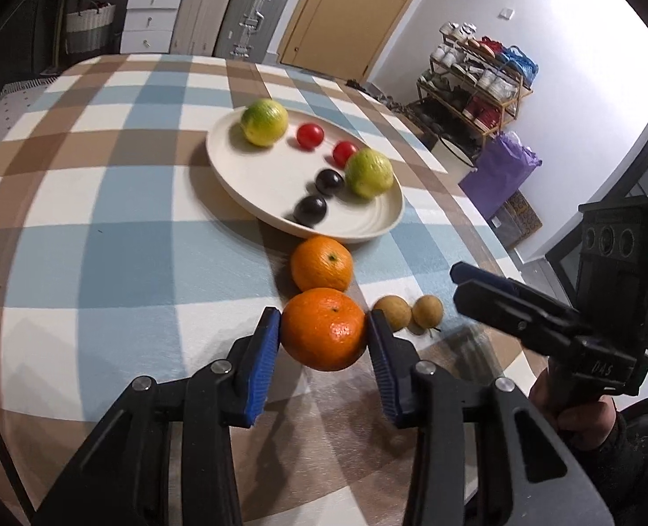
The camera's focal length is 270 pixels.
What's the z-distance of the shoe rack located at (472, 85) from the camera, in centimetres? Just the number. 114.9
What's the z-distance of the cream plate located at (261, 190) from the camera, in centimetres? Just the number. 21.8
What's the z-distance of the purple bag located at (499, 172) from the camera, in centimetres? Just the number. 113.5
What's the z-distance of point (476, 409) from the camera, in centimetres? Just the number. 6.6
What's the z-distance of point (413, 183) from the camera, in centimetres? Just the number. 35.9
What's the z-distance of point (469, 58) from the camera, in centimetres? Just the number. 116.8
